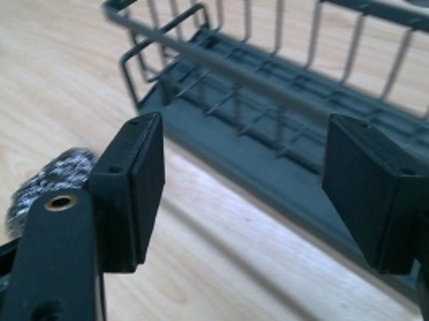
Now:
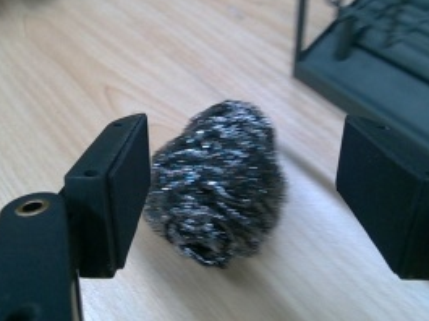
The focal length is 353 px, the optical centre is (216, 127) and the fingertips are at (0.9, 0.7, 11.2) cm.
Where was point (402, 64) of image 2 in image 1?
[202, 105]
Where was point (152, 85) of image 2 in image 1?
[34, 139]
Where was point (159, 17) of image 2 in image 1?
[41, 82]
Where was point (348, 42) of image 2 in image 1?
[169, 93]
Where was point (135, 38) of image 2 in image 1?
[21, 102]
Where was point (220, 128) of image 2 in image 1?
[58, 170]
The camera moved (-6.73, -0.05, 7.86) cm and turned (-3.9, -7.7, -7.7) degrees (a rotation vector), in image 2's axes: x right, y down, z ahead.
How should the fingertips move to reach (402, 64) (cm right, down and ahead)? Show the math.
Match in image 1: (202, 105)
Lens distortion: small
Without the rotation = (202, 105) rotated by (3.9, 7.7, 7.7) degrees = (254, 82)
Shift in x = 254 − 402 = -148 px
Pixels from centre = 254 − 216 = 38 px
Depth = (focal length × move right − pixels from centre × move ahead) ÷ shift = (353 × (-6.73) − 38 × 7.86) ÷ (-148) = (-2375.69 − 298.68) ÷ (-148) = -2674.37 ÷ (-148) = 18.1 cm
Right of the camera = (x − centre x) × depth ÷ focal length = (402 − 216) × 18.1 ÷ 353 = 9.5 cm
Down from the camera = (y − centre y) × depth ÷ focal length = (64 − 127) × 18.1 ÷ 353 = -3.2 cm
From the fingertips = (right, down, depth) − fingertips = (9.5, -3.2, 18.1) − (0.9, 0.7, 11.2) = (8.6, -3.9, 6.9) cm
Would closing now pinch that exact spot? no
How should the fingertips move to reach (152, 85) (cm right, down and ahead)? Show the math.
Match in image 1: (34, 139)
Lens distortion: small
Without the rotation = (34, 139) rotated by (3.9, 7.7, 7.7) degrees = (92, 95)
Shift in x = 92 − 152 = -60 px
Pixels from centre = 92 − 216 = -124 px
Depth = (focal length × move right − pixels from centre × move ahead) ÷ shift = (353 × (-6.73) − (-124) × 7.86) ÷ (-60) = (-2375.69 − (-974.64)) ÷ (-60) = -1401.05 ÷ (-60) = 23.4 cm
Right of the camera = (x − centre x) × depth ÷ focal length = (152 − 216) × 23.4 ÷ 353 = -4.2 cm
Down from the camera = (y − centre y) × depth ÷ focal length = (85 − 127) × 23.4 ÷ 353 = -2.8 cm
From the fingertips = (right, down, depth) − fingertips = (-4.2, -2.8, 23.4) − (0.9, 0.7, 11.2) = (-5.1, -3.5, 12.2) cm
Would closing now pinch that exact spot? no
